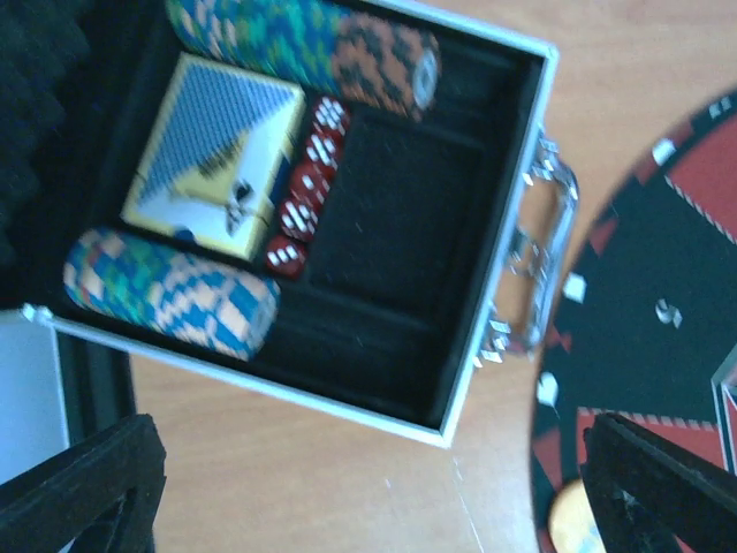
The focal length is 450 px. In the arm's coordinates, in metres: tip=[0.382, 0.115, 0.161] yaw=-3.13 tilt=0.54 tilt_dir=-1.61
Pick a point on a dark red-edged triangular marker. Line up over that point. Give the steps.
Dark red-edged triangular marker: pixel (600, 236)
Where the gripper would land: (362, 373)
Offset right in the image ≈ 0.133 m
Offset up in the image ≈ 0.072 m
Image right, in the arm's axes = (cos(yaw), sin(yaw)) = (cos(-3.13), sin(-3.13)) = (-1.000, -0.012)
Image up, in the arm's axes = (-sin(yaw), cos(yaw)) = (0.012, -1.000)
Move = offset right · image right + offset up · image up = 0.133 · (-1.000, -0.012) + 0.072 · (0.012, -1.000) = (-0.132, -0.074) m
New position = tip + move = (0.382, 0.115) + (-0.132, -0.074) = (0.250, 0.041) m
Distance to move = √((-0.132)² + (-0.074)²) = 0.151 m
Lined up before the move (within 0.02 m)? 0.151 ≥ 0.02, so no
